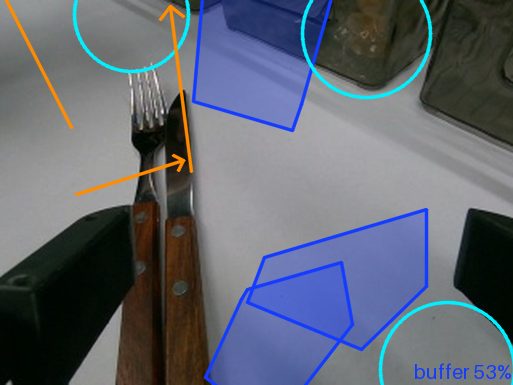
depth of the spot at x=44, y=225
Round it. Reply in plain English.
The spot at x=44, y=225 is at a depth of 0.18 metres.

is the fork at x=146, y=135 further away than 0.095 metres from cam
Yes.

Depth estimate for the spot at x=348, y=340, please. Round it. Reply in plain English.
The camera is separated from the spot at x=348, y=340 by 0.13 metres.

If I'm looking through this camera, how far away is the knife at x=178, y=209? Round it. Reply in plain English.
Measured from the camera, the knife at x=178, y=209 is 0.16 metres away.

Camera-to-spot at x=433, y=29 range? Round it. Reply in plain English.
The spot at x=433, y=29 appears at a camera distance of 0.22 metres.

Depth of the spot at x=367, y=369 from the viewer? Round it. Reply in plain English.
The camera is separated from the spot at x=367, y=369 by 0.12 metres.

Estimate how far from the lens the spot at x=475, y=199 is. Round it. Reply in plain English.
The depth of the spot at x=475, y=199 is 0.16 metres.

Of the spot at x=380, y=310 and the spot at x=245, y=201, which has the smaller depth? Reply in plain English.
In the depth comparison of the spot at x=380, y=310 and the spot at x=245, y=201, the closer one is the spot at x=380, y=310.

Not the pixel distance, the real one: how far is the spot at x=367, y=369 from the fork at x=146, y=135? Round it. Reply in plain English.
Between the spot at x=367, y=369 and the fork at x=146, y=135, the distance is 0.17 metres.

